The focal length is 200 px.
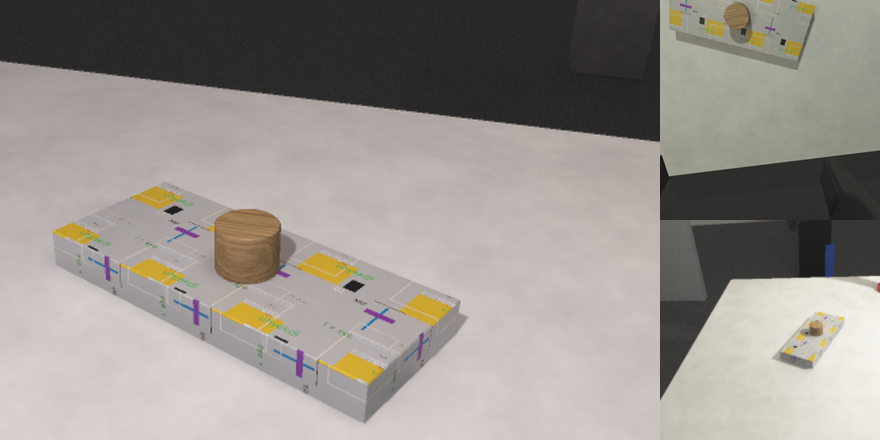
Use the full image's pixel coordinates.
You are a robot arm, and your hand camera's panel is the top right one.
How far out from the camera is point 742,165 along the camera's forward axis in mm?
566

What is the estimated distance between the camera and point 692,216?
1.86 meters

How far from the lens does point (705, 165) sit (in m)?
0.56

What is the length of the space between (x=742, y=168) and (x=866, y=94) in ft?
4.17

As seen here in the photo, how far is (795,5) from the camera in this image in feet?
1.12

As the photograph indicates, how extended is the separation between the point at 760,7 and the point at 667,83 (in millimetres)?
256

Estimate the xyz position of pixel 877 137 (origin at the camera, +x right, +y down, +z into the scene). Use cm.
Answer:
(27.0, 6.8, 51.6)

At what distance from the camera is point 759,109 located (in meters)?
0.47

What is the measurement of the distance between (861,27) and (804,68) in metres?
0.13

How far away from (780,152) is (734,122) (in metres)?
0.15

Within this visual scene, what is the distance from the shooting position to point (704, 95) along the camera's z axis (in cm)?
45.7

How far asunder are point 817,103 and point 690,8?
314mm

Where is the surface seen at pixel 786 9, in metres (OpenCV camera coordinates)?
(0.028, -0.170, 0.346)

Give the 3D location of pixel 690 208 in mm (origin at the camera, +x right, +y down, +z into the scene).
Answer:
(-703, 864, 1797)

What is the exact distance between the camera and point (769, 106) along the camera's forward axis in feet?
1.54

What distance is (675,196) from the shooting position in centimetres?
171.6

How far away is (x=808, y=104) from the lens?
0.47 metres
